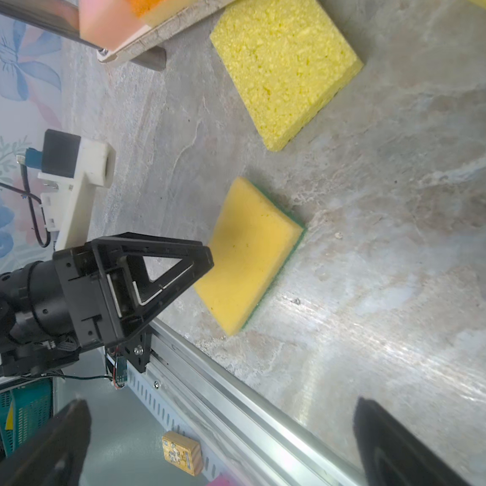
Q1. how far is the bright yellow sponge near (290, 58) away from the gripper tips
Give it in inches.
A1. 8.5 in.

